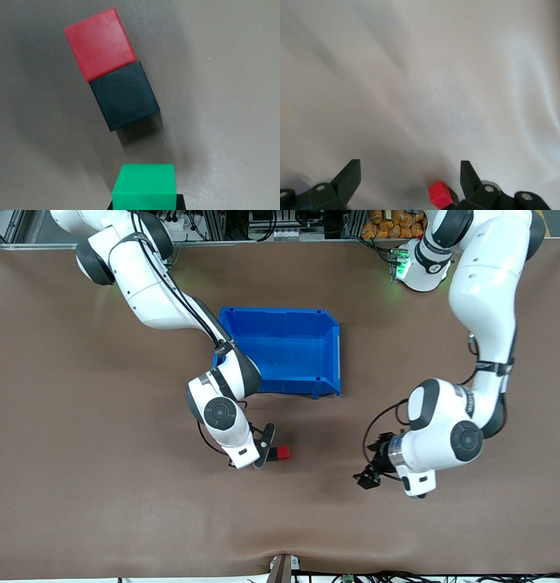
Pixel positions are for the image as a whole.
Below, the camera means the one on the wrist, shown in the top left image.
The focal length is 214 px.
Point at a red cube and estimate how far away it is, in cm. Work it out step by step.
Pixel: (100, 43)
Edges: (88, 17), (112, 71)
Apparent size = √((112 − 88)² + (71 − 17)²) = 59 px
True size ≈ 3.2 cm
Distance = focal length × true size / apparent size = 214 × 3.2 / 59 = 11.6 cm
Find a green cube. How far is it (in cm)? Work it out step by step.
Pixel: (145, 209)
Edges: (112, 203), (176, 203)
Apparent size = 176 − 112 = 64 px
True size ≈ 3.3 cm
Distance = focal length × true size / apparent size = 214 × 3.3 / 64 = 11.0 cm
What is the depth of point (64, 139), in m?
0.17
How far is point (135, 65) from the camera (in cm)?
12.4
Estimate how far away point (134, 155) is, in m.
0.17
